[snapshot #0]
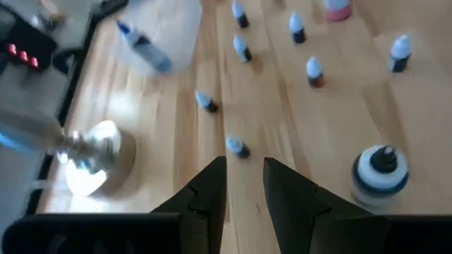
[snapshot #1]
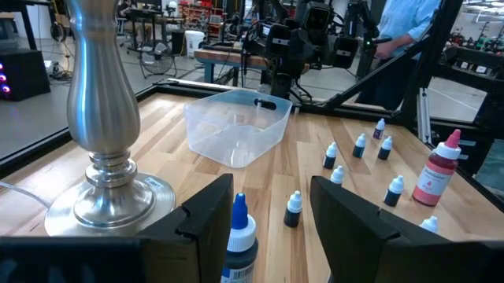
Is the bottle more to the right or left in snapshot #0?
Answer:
left
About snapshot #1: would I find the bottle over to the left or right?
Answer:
right
